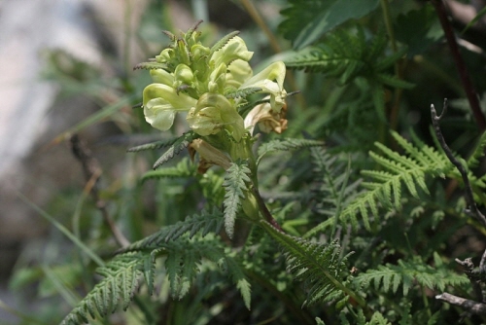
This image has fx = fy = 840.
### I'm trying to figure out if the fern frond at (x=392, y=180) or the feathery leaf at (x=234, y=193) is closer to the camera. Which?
Out of the fern frond at (x=392, y=180) and the feathery leaf at (x=234, y=193), closest to the camera is the feathery leaf.

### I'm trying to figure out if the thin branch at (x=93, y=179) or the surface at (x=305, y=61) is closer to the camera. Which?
Out of the thin branch at (x=93, y=179) and the surface at (x=305, y=61), closest to the camera is the surface at (x=305, y=61).

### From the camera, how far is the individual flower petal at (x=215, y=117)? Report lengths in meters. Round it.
The z-distance from the camera to the individual flower petal at (x=215, y=117) is 0.31 m.

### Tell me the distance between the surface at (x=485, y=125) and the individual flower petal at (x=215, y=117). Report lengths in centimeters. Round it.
Between the surface at (x=485, y=125) and the individual flower petal at (x=215, y=117), the distance is 14 cm.

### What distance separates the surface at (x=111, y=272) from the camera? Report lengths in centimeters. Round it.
The depth of the surface at (x=111, y=272) is 32 cm.

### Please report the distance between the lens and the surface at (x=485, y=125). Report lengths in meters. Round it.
The surface at (x=485, y=125) is at a depth of 0.38 m.

